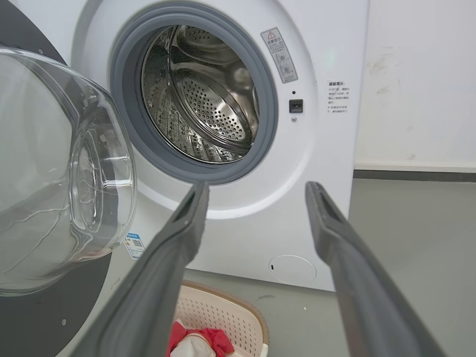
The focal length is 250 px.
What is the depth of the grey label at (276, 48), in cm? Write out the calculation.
Physical span: about 8.3 cm
Opposite edges: (268, 30), (292, 81)
Span in the image = sqrt((292 - 268)^2 + (81 - 30)^2) = 56 px
Depth = focal length * physical span / span in the image = 250 * 8.3 / 56 = 37.1 cm
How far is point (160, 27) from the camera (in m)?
0.404
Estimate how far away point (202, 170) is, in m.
0.562
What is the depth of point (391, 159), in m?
0.987
